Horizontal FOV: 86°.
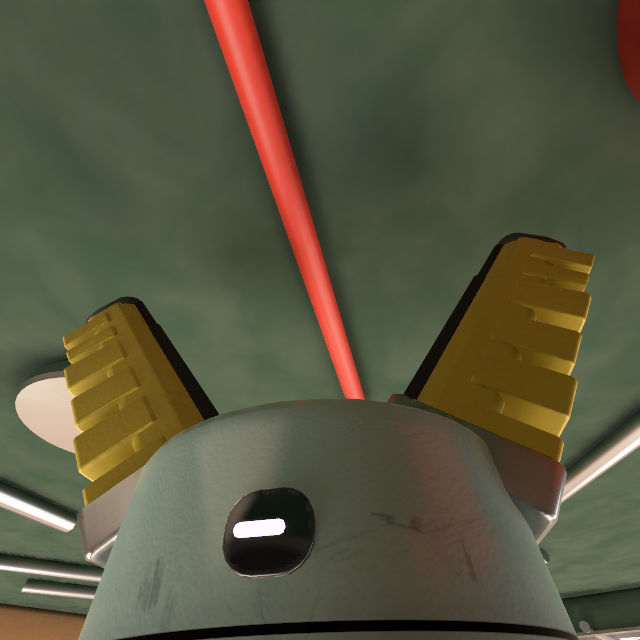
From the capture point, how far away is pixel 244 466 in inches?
1.61

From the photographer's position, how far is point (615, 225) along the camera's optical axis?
14.6 centimetres

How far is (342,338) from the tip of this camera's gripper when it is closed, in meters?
0.059

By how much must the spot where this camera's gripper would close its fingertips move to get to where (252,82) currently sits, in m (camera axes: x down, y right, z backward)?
(-0.065, -0.019, 0.017)

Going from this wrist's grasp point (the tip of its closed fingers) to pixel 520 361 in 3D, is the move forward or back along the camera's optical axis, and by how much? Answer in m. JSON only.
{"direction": "back", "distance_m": 0.053}

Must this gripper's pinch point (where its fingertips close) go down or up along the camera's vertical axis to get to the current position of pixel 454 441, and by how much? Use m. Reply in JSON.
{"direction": "down", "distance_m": 0.023}

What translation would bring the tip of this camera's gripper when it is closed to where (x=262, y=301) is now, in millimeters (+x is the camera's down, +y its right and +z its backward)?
(-4, -28, -52)

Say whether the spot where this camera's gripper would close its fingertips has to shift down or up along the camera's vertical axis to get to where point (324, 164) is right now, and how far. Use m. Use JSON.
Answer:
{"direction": "up", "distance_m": 0.053}

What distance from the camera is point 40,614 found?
0.631 meters

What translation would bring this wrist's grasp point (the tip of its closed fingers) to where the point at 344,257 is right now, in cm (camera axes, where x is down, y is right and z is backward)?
(-2.3, 1.2, -3.6)

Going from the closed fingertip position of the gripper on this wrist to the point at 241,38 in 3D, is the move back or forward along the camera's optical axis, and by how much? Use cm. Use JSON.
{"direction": "back", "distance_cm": 2.3}

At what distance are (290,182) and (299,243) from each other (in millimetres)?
24

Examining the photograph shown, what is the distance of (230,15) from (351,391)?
171mm

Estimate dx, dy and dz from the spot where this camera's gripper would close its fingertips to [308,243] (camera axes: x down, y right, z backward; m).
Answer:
(-0.025, -0.004, -0.019)

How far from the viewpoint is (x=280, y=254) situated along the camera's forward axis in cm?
15.3

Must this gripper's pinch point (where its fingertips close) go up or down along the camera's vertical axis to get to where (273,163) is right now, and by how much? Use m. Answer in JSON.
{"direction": "up", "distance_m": 0.048}

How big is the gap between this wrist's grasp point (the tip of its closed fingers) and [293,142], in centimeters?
5.9

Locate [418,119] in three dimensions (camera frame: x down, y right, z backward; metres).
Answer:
(-0.070, 0.034, -0.119)

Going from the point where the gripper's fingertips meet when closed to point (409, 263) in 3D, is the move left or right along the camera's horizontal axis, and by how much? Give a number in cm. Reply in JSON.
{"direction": "right", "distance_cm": 4.2}
